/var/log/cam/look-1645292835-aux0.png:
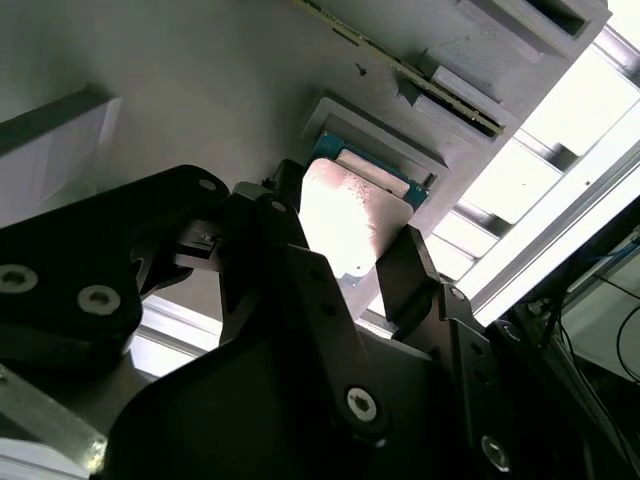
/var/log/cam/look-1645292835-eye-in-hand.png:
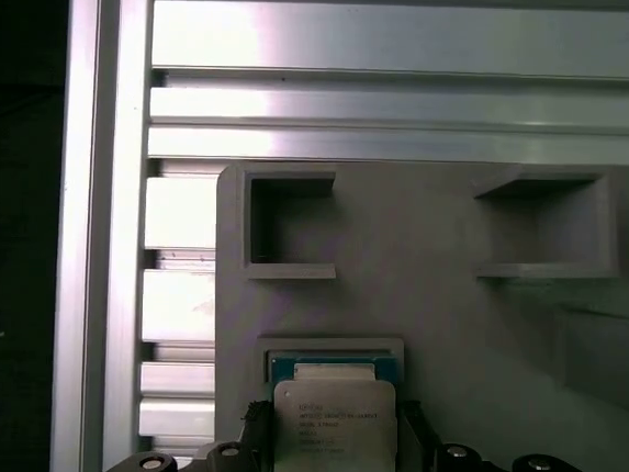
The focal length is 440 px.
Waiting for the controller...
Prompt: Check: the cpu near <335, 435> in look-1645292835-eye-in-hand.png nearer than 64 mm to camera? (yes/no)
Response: no

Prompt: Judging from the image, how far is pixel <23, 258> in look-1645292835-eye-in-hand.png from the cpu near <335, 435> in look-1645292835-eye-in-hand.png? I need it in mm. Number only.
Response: 1099

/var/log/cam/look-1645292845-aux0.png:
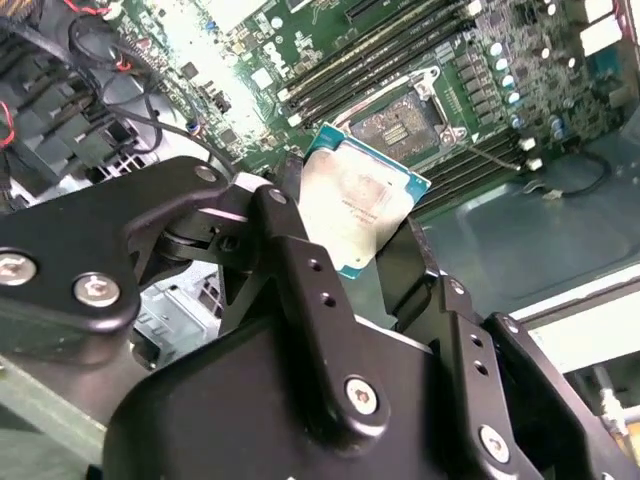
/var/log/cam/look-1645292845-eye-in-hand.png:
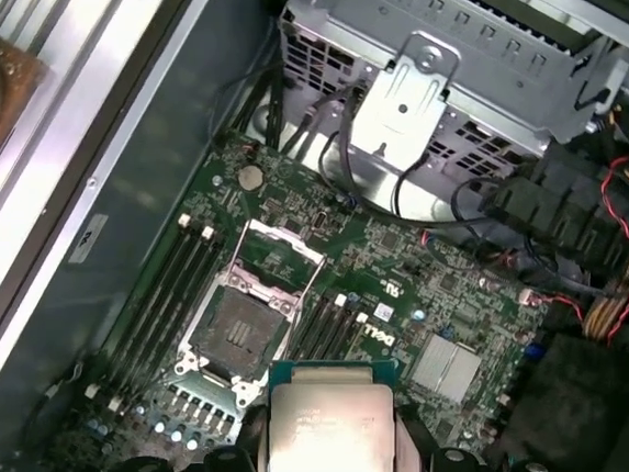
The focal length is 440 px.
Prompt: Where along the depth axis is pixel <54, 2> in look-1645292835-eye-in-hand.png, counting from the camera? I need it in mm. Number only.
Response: 1033

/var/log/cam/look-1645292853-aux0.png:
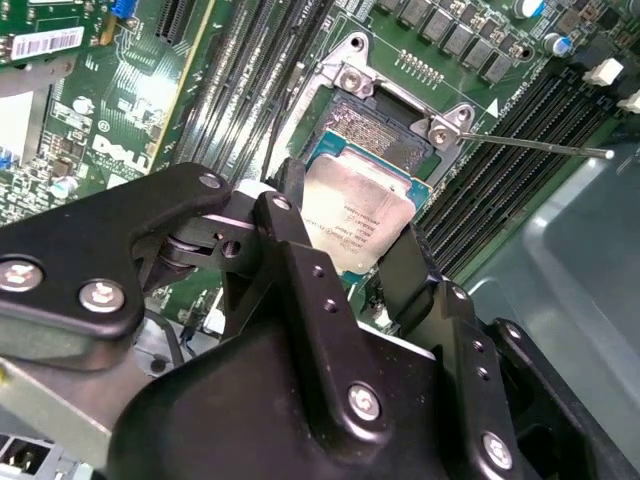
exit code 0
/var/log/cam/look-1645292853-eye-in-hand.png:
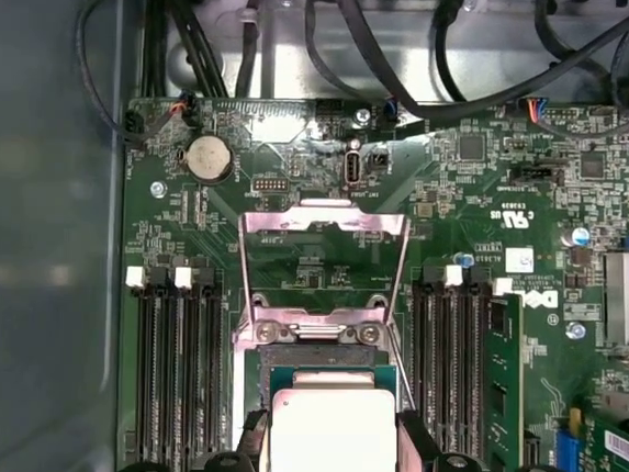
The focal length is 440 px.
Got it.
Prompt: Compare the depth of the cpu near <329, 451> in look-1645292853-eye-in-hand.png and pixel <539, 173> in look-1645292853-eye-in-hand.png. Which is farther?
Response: pixel <539, 173> in look-1645292853-eye-in-hand.png

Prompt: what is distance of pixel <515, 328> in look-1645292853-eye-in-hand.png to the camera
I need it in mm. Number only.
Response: 172

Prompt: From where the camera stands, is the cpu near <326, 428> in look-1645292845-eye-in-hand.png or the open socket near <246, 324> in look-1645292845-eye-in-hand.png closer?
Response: cpu

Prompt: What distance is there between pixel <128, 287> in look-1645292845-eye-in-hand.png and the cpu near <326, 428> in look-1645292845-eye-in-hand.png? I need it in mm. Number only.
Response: 242

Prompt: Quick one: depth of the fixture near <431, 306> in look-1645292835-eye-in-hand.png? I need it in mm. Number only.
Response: 180

